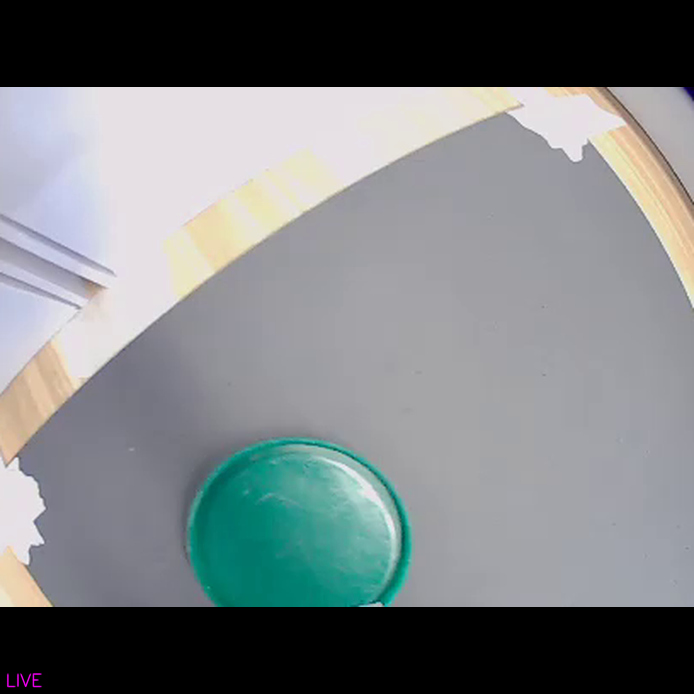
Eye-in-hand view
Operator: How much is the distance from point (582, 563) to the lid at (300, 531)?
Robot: ~138 mm
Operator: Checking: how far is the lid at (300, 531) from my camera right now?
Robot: The camera is 173 mm from the lid at (300, 531).
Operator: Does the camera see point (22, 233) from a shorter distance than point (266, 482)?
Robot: Yes.
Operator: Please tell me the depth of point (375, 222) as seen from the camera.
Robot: Looks like 194 mm.
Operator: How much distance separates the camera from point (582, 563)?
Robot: Its depth is about 179 mm.
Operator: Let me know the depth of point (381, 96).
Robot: That's 188 mm.
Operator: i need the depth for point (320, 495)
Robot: I'd say 175 mm.
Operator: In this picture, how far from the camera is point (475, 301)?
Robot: It's roughly 191 mm from the lens.
